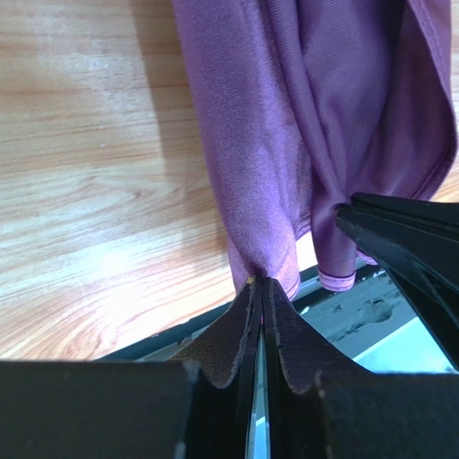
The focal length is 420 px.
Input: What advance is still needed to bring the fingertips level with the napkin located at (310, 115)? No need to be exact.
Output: Looks like 43 millimeters.
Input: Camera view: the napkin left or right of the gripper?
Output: Easy: right.
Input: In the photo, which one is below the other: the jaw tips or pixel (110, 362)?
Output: Pixel (110, 362) appears below the jaw tips in the photo.
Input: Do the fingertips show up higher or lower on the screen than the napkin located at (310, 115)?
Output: In the photo, the fingertips appear lower than the napkin located at (310, 115).
